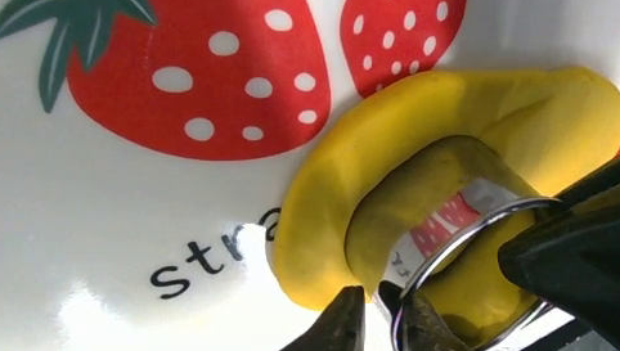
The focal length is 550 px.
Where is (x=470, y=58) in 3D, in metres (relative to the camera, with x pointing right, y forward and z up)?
(0.041, 0.139, 0.030)

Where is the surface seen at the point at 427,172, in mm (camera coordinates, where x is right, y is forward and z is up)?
(31, 144, 1)

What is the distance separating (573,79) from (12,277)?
5.87 inches

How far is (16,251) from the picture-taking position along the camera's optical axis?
0.398 ft

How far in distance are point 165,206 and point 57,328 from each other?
41 millimetres

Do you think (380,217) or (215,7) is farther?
(380,217)

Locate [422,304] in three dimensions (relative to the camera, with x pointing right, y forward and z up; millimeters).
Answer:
(25, 121, -29)

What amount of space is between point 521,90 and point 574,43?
0.021m

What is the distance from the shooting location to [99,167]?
11.8 cm

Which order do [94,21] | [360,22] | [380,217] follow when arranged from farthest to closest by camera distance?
[380,217], [360,22], [94,21]

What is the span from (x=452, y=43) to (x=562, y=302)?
0.248ft

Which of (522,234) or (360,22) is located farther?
(522,234)

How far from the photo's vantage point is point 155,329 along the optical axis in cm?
15.0

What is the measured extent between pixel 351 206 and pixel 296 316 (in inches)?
1.78

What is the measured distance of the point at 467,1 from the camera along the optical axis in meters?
0.129

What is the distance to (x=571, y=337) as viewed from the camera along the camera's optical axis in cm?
28.7

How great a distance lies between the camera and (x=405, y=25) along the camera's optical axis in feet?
0.415

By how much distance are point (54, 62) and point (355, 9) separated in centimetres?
5.8

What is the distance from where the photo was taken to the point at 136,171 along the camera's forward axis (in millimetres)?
121

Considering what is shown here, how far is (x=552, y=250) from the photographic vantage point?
0.134 metres

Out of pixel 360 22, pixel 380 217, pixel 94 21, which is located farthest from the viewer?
pixel 380 217

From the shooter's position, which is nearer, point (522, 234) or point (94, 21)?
point (94, 21)

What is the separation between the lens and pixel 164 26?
10.7 cm
